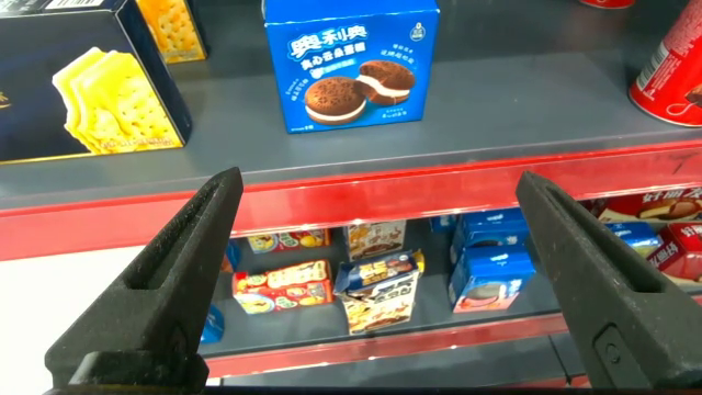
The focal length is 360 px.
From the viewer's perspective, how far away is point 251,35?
0.373 metres

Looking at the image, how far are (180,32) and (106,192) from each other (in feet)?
0.549

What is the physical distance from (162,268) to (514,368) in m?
0.976

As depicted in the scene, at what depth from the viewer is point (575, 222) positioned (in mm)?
99

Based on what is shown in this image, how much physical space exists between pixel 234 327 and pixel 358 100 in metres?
0.479

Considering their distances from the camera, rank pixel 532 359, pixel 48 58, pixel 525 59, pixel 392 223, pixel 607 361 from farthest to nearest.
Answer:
1. pixel 532 359
2. pixel 392 223
3. pixel 525 59
4. pixel 48 58
5. pixel 607 361

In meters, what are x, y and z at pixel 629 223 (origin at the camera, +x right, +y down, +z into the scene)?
(0.454, 0.036, 0.580)

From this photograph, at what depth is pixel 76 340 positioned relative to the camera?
6.6 centimetres

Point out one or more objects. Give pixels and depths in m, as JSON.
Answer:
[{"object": "blue cookie box", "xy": [351, 60], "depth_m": 0.239}]

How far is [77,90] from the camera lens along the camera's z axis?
22.6 centimetres

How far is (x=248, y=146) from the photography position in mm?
273

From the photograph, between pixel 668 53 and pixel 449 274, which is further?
pixel 449 274

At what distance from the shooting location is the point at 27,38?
200mm

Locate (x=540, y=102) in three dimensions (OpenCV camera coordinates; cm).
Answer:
(16.0, -8.3, 30.1)

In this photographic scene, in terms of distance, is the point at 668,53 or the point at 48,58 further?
the point at 668,53

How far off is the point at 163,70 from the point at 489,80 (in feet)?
0.867

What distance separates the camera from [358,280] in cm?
48.1

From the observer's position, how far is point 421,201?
10.80 inches
